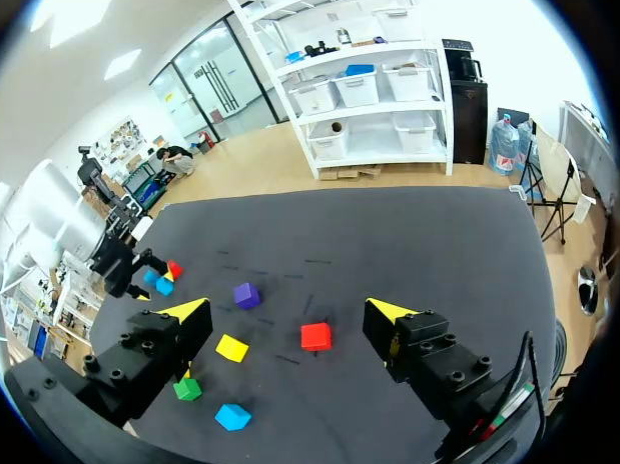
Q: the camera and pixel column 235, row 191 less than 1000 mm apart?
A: no
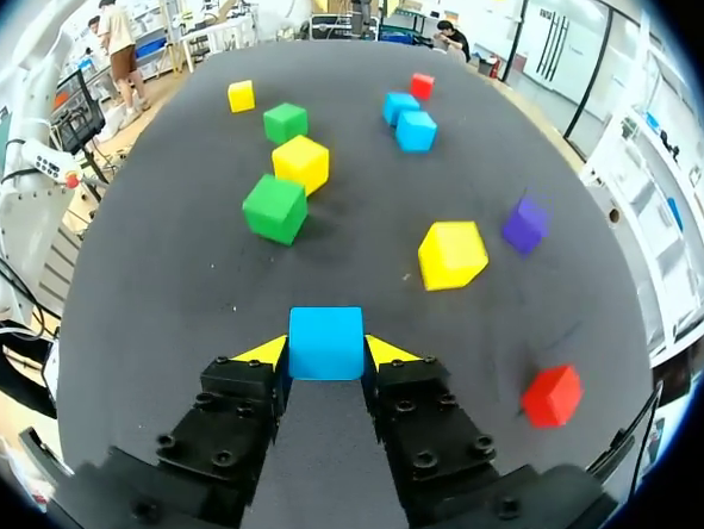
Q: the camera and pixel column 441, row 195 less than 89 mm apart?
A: no
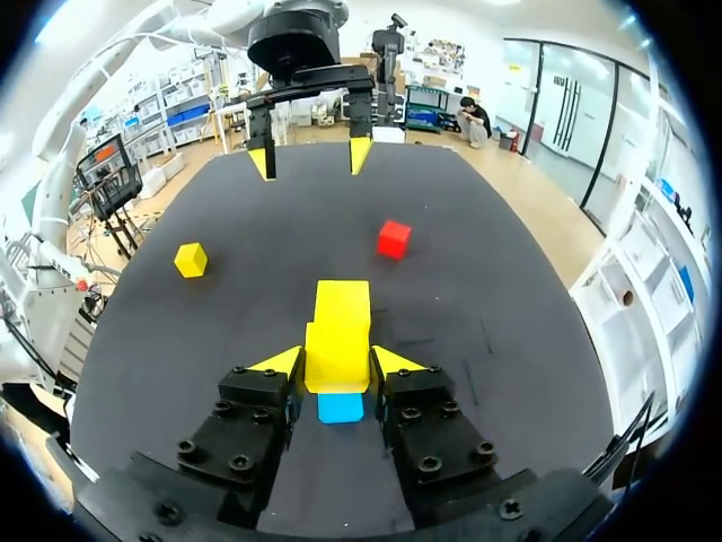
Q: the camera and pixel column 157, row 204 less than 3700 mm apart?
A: yes
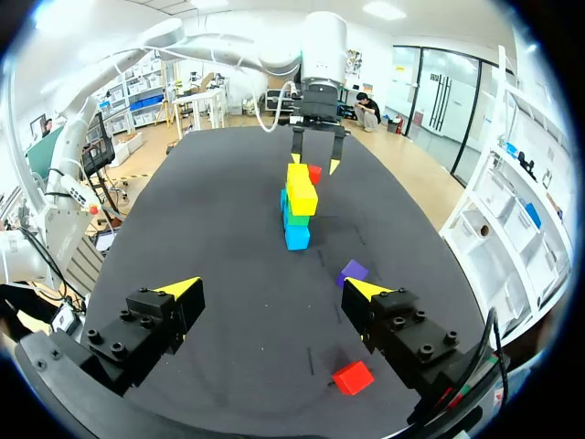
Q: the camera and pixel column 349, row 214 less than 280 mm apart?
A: no
